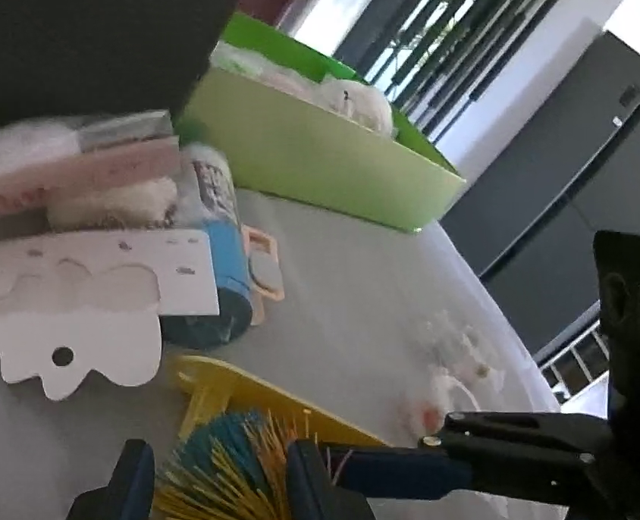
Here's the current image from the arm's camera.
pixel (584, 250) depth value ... 195.5cm
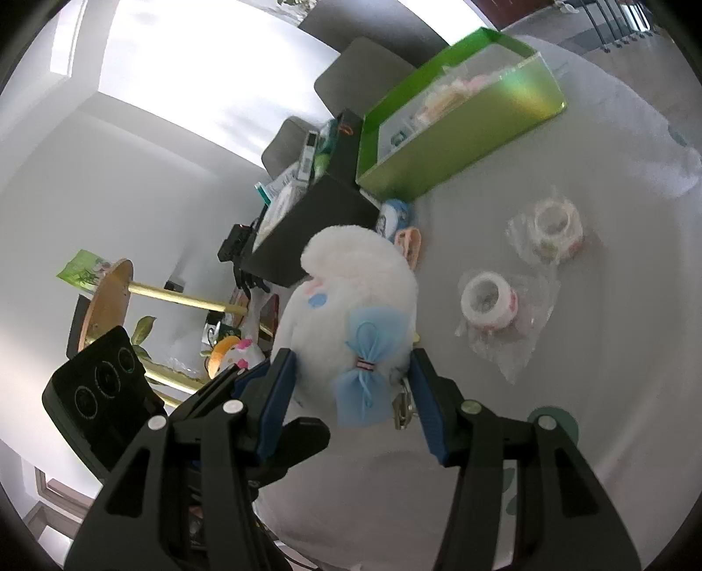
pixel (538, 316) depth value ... 15.9cm
